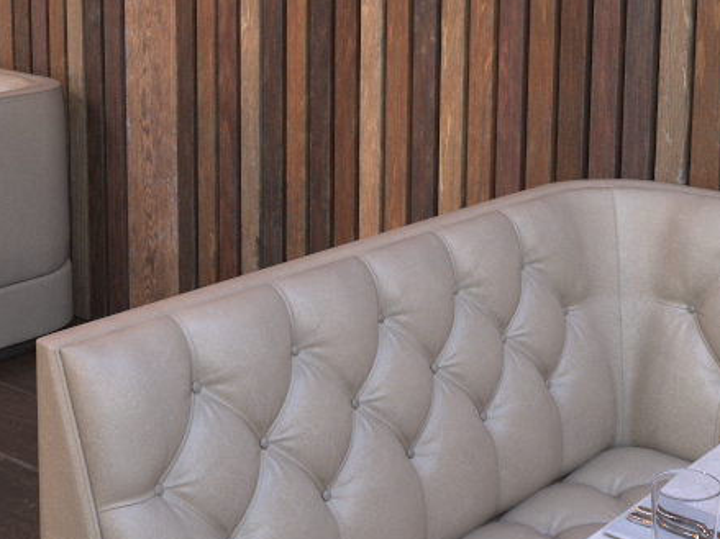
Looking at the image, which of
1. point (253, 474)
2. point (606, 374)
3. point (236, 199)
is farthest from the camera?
point (236, 199)

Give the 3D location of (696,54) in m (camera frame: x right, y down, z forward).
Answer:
(0.80, -0.51, 3.40)

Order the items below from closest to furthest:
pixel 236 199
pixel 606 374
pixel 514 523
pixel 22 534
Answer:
1. pixel 514 523
2. pixel 606 374
3. pixel 22 534
4. pixel 236 199

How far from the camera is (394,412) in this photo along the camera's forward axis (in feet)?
9.18

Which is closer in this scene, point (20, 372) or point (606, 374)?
point (606, 374)

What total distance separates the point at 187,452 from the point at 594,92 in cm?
163

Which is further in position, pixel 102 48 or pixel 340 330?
pixel 102 48

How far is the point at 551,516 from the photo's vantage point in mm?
3032

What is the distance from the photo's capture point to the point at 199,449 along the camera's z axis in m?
2.45

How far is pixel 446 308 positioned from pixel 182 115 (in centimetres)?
194

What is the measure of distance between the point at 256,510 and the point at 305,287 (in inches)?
16.0

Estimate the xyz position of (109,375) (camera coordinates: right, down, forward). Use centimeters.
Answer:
(-39, 16, 234)

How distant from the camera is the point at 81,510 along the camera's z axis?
2365mm

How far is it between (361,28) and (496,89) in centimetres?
47

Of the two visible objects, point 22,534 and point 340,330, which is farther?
point 22,534

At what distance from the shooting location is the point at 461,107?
390 cm

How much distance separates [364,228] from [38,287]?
120 centimetres

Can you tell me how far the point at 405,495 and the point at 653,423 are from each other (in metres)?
0.78

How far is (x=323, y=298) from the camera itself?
2.70 meters

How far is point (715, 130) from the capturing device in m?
3.41

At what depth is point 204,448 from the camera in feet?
8.04

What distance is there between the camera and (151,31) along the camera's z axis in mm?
4667

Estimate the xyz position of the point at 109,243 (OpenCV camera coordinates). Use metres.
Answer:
(-0.84, -0.09, 5.00)
